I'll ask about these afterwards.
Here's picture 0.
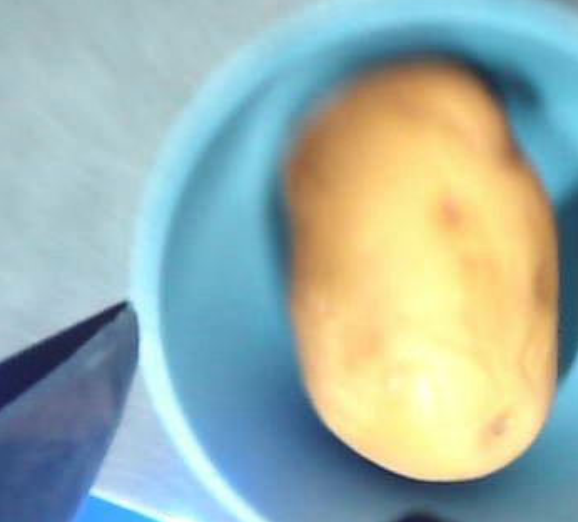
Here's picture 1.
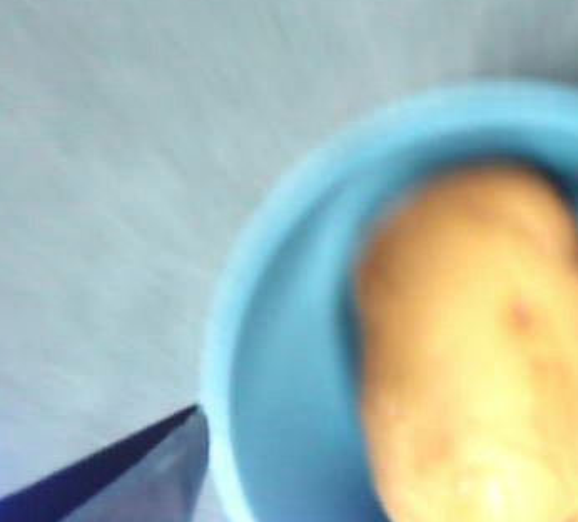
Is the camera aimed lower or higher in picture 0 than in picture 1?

lower

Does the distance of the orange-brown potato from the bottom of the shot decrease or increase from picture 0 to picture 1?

decrease

